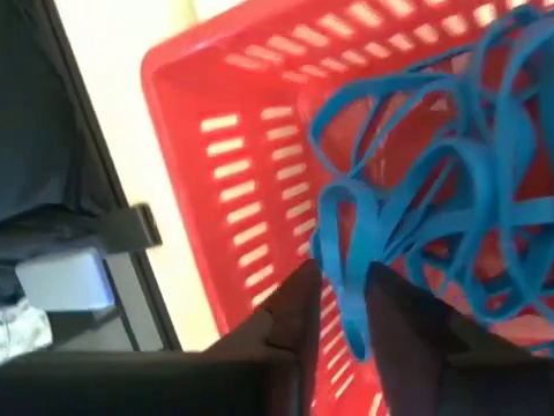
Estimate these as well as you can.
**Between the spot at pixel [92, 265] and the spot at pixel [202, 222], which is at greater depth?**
spot at pixel [92, 265]

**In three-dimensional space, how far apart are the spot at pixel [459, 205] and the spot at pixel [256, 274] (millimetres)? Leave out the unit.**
65

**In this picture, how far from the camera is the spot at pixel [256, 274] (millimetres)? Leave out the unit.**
123

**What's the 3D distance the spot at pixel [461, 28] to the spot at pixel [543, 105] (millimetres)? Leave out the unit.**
27

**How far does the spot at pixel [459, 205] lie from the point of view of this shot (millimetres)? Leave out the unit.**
98

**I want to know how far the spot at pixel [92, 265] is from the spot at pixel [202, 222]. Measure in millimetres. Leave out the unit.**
545

